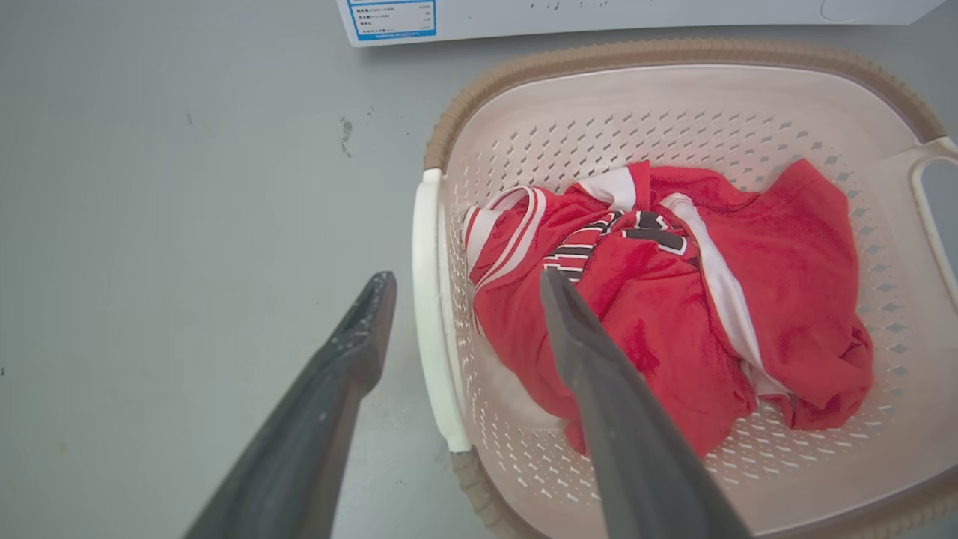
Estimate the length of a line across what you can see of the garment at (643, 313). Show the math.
Physical span: about 25.9 cm
Edge pixels: (488, 340), (858, 278)
Span in the image = sqrt((858 - 488)^2 + (340 - 278)^2) = 375 px
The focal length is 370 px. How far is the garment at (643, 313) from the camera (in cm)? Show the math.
Distance from the camera = focal length * physical span / span in the image = 370 * 25.9 / 375 = 25.6 cm
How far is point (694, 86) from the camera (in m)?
0.222
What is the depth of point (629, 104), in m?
0.235
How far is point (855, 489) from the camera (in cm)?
17.2
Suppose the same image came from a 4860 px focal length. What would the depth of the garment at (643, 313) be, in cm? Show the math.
Distance from the camera = focal length * physical span / span in the image = 4860 * 25.9 / 375 = 335.7 cm
